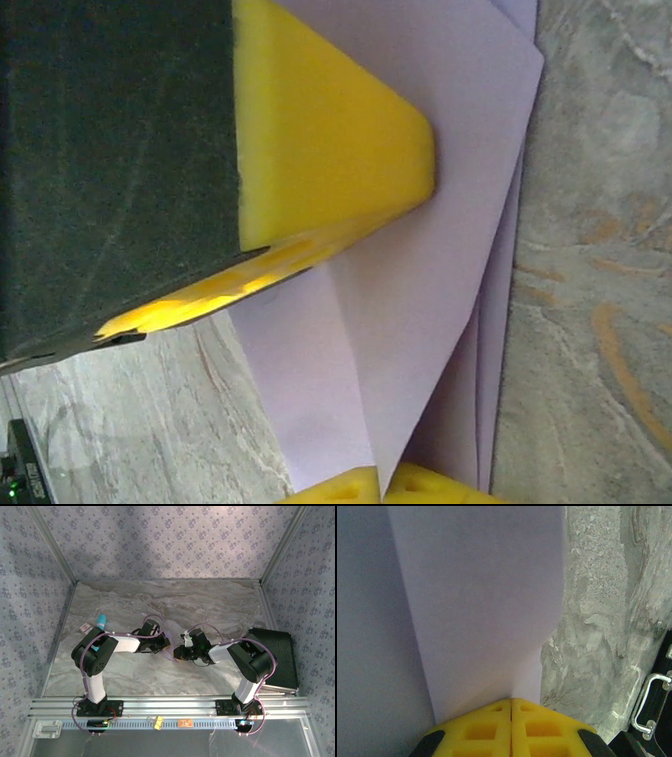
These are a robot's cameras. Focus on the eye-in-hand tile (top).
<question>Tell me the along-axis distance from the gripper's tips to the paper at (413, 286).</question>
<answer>About 1.7 centimeters.</answer>
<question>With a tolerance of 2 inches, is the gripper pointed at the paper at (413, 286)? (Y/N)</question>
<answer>Y.</answer>
